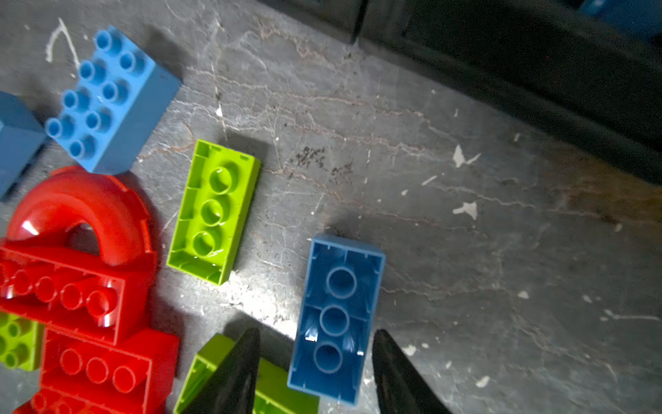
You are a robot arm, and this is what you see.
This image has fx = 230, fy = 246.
Operator: Scrolling through this picture from its upper end, which of the studs-up blue brick near (116, 104) or the lime brick near (224, 170) do you come across first?
Options: the lime brick | the studs-up blue brick
Robot: the studs-up blue brick
Operator: Would it be a mistake to describe the lime brick near (224, 170) as being to the right of the studs-up blue brick near (116, 104) in this photo?
Options: no | yes
Robot: no
Operator: Which way should a virtual pan shift the view, left or right, so that the studs-up blue brick near (116, 104) drifts toward the edge?
Options: right | left
Robot: right
Operator: From the camera's view, which side of the lime brick near (224, 170), left or right, is nearer to the gripper?
Options: right | left
Robot: right
